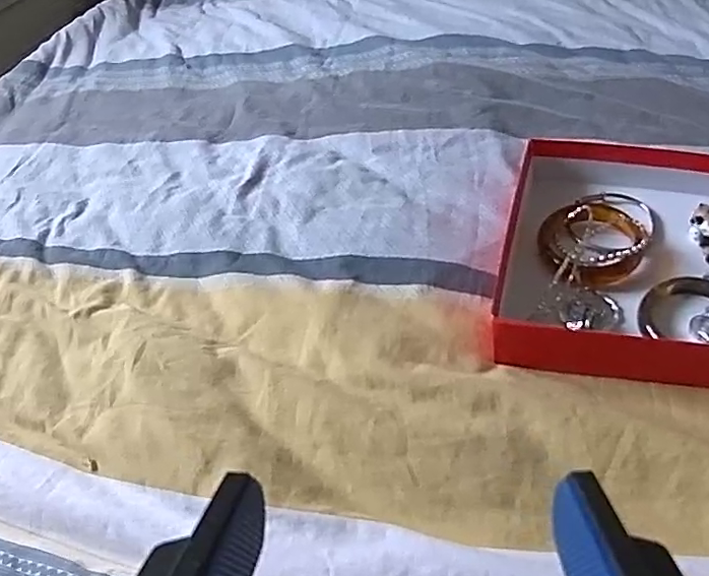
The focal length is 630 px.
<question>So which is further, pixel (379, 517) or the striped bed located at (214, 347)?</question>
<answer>Farther: the striped bed located at (214, 347)</answer>
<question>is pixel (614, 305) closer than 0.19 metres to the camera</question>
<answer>Nope</answer>
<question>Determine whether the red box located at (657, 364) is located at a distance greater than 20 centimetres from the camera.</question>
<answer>Yep</answer>
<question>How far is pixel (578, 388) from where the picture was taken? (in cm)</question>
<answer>That's 32.4 centimetres.</answer>
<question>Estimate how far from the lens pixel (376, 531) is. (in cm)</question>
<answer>The camera is 28.0 centimetres from pixel (376, 531).</answer>
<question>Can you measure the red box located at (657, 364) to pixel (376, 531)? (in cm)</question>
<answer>roughly 17.6 centimetres</answer>
